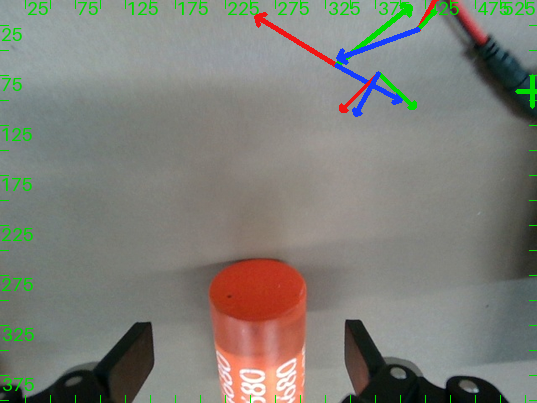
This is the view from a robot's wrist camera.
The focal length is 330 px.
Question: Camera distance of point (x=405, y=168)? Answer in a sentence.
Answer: Point (x=405, y=168) sits about 15.8 cm away.

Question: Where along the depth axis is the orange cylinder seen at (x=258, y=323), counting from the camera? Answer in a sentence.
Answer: It's 14.0 cm away.

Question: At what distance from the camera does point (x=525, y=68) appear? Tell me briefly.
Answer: Maybe 13.8 cm.

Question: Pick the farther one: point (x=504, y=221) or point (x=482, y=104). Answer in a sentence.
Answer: The more distant is point (x=504, y=221).

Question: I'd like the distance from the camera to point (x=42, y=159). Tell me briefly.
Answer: 14.6 cm, roughly.

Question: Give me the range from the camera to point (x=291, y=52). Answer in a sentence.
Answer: It's about 13.4 cm away.

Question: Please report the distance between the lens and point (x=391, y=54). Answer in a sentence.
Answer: I'd estimate 13.6 cm.

